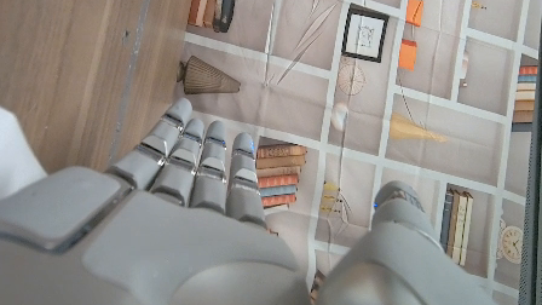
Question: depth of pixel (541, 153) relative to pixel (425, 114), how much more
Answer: Around 27.2 in, I think.

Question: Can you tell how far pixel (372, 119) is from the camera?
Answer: Maybe 25.3 in.

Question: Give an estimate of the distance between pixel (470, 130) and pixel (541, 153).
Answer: I'd say 38.2 in.

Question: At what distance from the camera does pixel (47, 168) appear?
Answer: Approximately 6.0 in.

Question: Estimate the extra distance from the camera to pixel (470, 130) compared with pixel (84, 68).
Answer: 20.9 in, approximately.

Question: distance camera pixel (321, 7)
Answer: I'd say 24.3 in.

